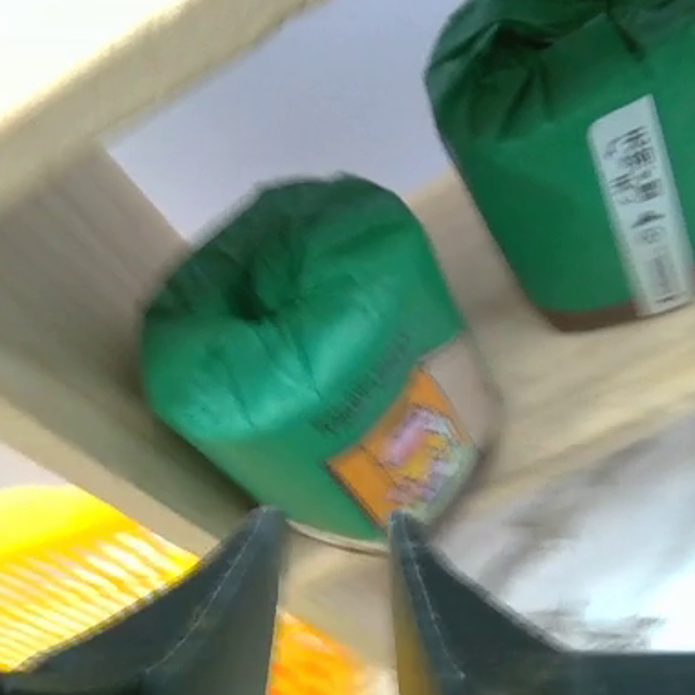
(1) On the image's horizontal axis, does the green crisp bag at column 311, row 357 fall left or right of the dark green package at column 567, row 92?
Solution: left
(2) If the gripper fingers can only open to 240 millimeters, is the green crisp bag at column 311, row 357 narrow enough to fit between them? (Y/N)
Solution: Y
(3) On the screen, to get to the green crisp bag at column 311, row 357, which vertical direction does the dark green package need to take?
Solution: down
